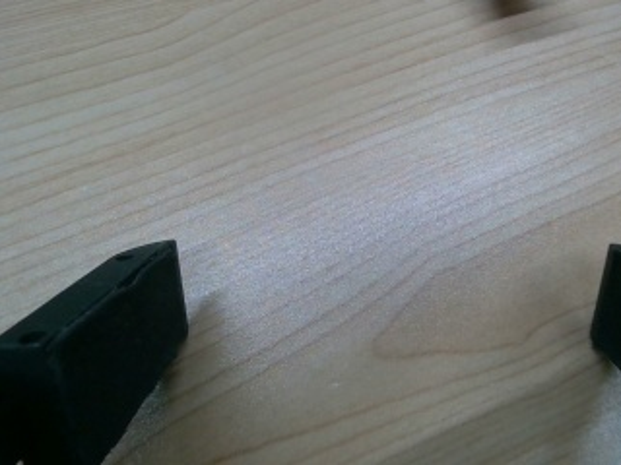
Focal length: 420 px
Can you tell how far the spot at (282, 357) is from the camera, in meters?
About 0.095 m.

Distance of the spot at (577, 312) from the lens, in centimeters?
About 9.4 cm.

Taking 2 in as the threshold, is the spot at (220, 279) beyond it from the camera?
Yes.

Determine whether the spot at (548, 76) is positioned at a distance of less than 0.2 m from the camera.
Yes.

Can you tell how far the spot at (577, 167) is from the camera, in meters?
About 0.112 m.

